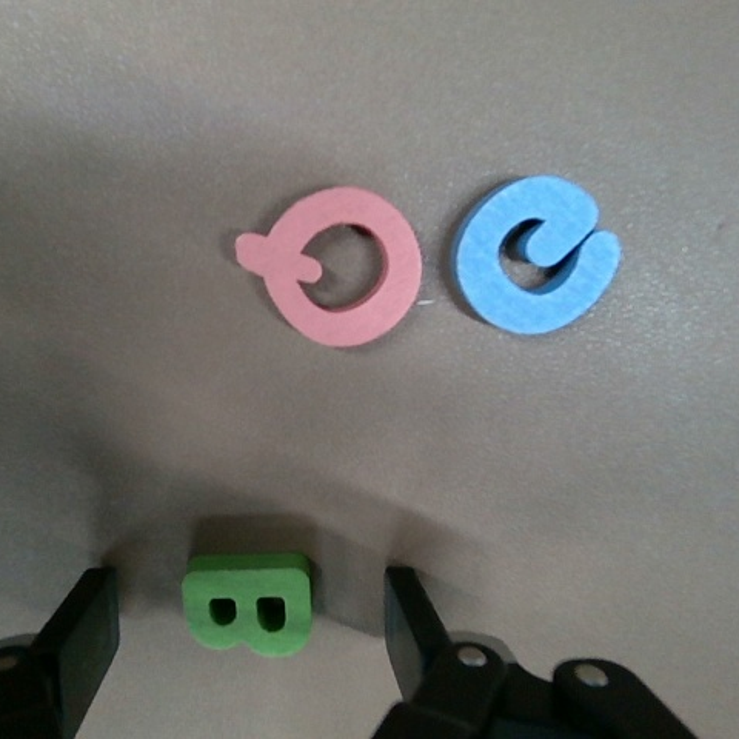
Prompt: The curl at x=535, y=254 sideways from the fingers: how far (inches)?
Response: Right: 2.4 in.

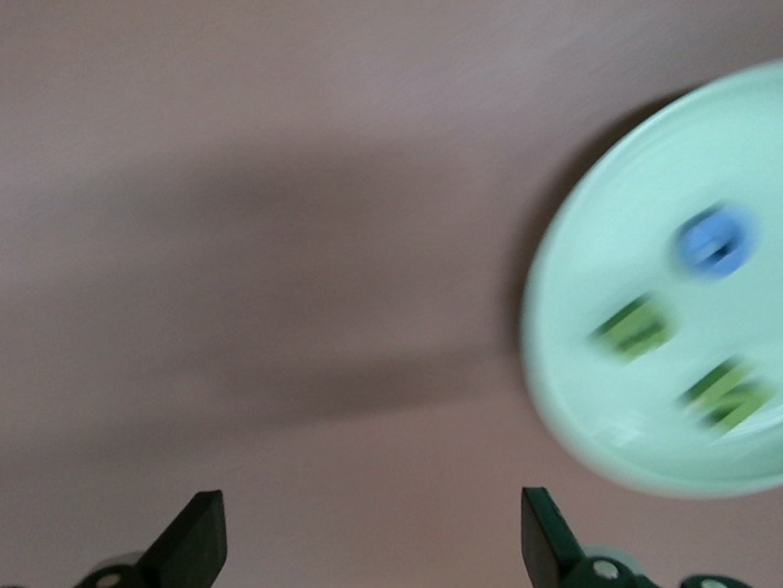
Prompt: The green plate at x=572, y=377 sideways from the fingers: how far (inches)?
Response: Right: 3.7 in.

